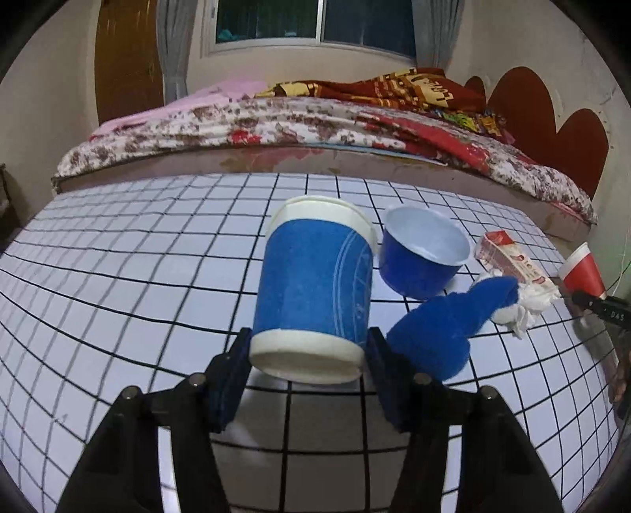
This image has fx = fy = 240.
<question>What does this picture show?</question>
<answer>A gripper reaches towards a blue and white paper cup lying among other cups, a small box and a crumpled tissue on a white surface with a dark grid pattern, with a bed and a window behind.</answer>
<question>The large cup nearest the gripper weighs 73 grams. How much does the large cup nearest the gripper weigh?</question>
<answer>It weighs 73 grams.</answer>
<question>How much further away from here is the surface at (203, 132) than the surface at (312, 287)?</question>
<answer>272 millimetres</answer>
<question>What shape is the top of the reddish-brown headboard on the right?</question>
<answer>Like the top of a heart</answer>
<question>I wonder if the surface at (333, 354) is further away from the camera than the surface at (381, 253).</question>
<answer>No</answer>
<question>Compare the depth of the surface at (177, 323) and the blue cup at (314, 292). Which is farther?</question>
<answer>The surface at (177, 323)</answer>
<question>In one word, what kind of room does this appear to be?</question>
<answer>Bedroom</answer>
